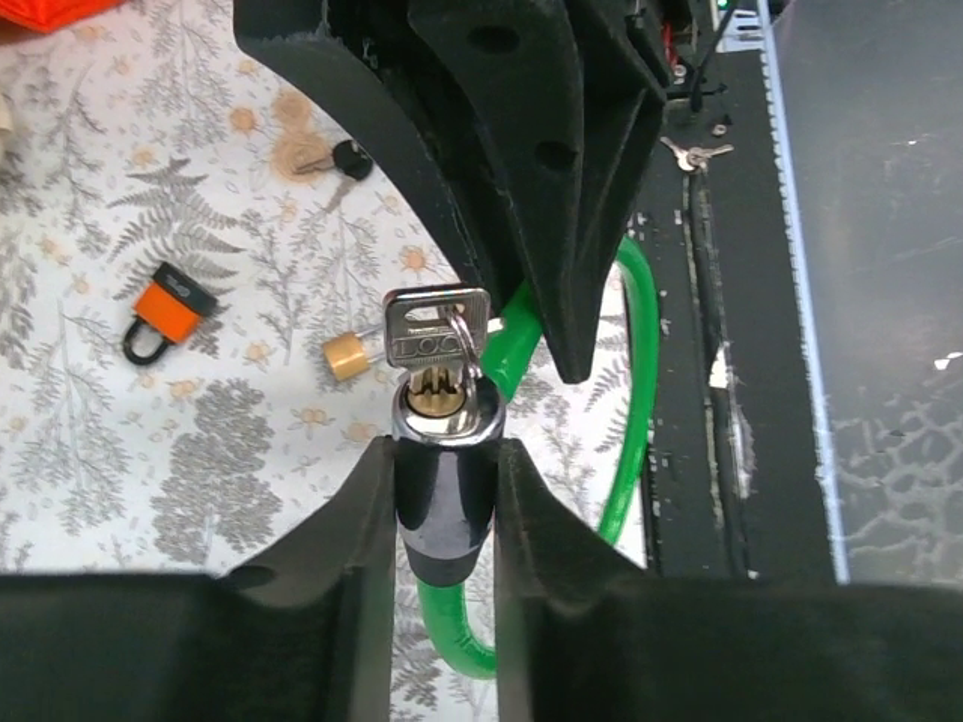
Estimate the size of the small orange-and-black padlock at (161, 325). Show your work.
Actual size ~ 7.2 cm
Edges: (136, 363), (191, 280)
Size in the image = sqrt((191 - 136)**2 + (363 - 280)**2) = 100 px
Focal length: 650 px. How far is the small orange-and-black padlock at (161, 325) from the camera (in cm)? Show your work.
Distance = focal length * actual size / size in the image = 650 * 7.2 / 100 = 46.8 cm
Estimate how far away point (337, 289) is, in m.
0.47
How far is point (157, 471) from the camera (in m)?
0.45
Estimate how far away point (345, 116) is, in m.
0.13
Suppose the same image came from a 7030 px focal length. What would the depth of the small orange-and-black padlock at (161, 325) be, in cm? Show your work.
Distance = focal length * actual size / size in the image = 7030 * 7.2 / 100 = 506.2 cm
